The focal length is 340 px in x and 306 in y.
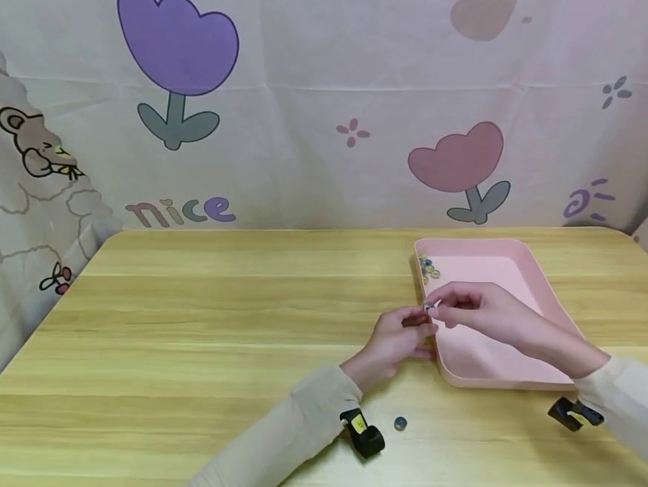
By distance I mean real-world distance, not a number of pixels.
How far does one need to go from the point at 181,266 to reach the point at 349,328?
319 millimetres

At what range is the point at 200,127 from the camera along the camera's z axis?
50.6 centimetres

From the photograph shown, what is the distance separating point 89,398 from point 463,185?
64.6cm

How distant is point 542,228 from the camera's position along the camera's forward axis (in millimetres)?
664

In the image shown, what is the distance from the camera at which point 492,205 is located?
25.15 inches

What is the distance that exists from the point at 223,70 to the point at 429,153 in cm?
33.1

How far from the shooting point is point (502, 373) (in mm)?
440

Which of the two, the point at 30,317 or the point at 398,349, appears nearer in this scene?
the point at 398,349

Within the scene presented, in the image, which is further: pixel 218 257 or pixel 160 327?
pixel 218 257

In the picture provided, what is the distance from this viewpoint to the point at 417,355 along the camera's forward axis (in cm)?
45.8

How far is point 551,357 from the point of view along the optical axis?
32.4cm

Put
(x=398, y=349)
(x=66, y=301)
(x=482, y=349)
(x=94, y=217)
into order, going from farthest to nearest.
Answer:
(x=94, y=217)
(x=66, y=301)
(x=482, y=349)
(x=398, y=349)

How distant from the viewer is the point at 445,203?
2.064ft

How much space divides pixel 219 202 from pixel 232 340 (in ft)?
0.929

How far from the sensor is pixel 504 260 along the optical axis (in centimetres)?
57.8

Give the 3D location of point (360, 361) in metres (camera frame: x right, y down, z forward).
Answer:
(0.040, 0.146, 0.385)

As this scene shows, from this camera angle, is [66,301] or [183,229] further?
[183,229]

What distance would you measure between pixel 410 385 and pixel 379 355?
0.291 ft

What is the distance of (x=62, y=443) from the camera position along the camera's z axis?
38.4 cm

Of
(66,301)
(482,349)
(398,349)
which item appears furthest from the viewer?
(66,301)

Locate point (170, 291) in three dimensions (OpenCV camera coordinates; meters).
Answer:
(-0.248, 0.086, 0.550)

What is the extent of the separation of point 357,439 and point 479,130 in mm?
491

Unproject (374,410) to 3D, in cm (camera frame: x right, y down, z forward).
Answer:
(6.1, 22.3, 41.6)
